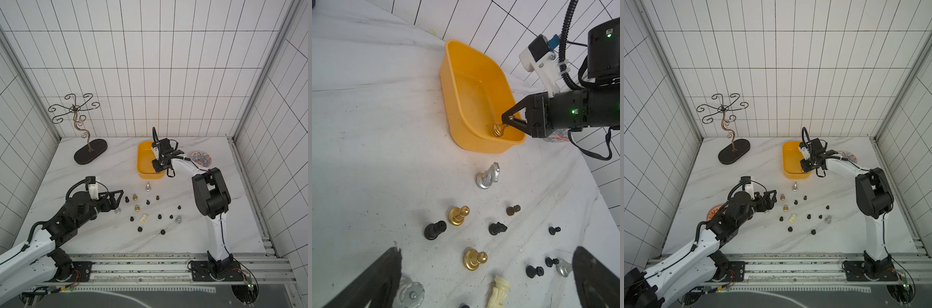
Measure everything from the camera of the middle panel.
The photo places the silver knight at pixel (488, 176) at a depth of 12.0 inches.
The yellow-orange storage box at pixel (466, 80) lies ahead of the gripper tips, along the gripper axis, by 16.2 inches.
To bring the jaws onto the yellow-orange storage box at pixel (466, 80) vertically in the wrist view, the gripper should travel 1.9 inches up.
Relative to the gripper, the yellow-orange storage box at pixel (466, 80) is on the left.
